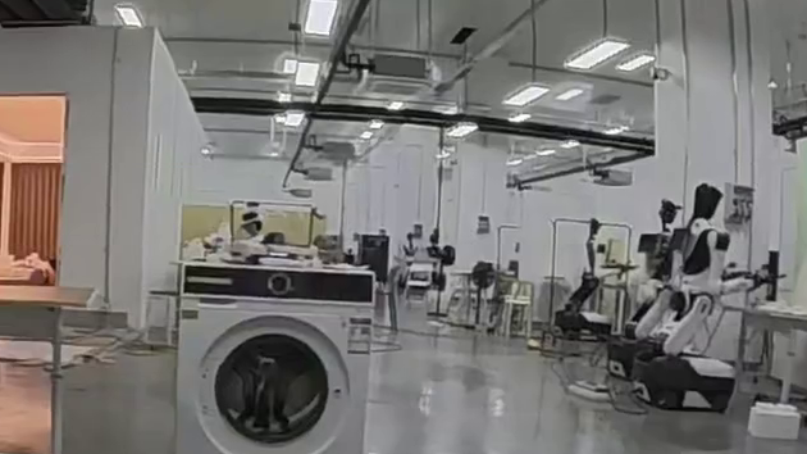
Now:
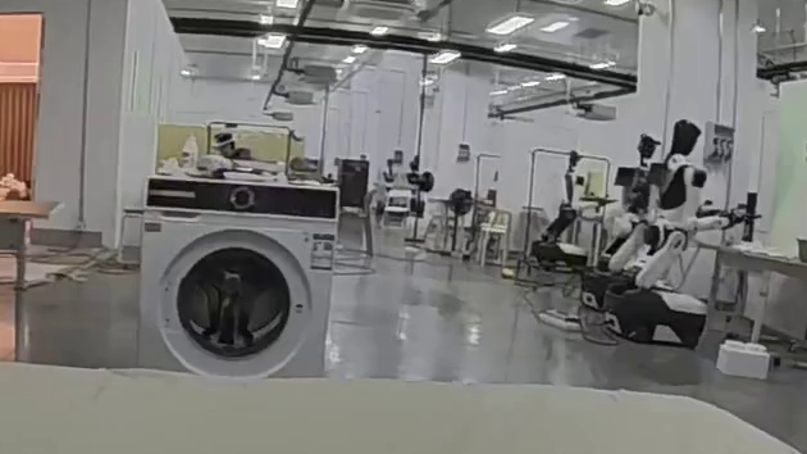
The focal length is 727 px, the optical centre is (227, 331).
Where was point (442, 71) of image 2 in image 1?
[459, 143]
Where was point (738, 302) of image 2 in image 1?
[764, 361]
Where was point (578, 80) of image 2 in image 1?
[593, 146]
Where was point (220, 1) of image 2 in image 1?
[239, 80]
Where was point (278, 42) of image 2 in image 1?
[297, 120]
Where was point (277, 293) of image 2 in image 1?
[313, 377]
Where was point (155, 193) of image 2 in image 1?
[192, 279]
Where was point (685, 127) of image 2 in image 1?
[706, 191]
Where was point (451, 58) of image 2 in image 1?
[468, 130]
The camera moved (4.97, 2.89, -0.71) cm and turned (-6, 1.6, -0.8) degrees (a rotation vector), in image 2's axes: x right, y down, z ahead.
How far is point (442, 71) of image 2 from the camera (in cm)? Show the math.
Match in image 1: (459, 143)
Lens distortion: too large to triangulate
Depth ~ 794.9 cm
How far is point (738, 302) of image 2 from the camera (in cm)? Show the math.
Match in image 1: (764, 361)
Lens distortion: too large to triangulate
Depth ~ 574.8 cm
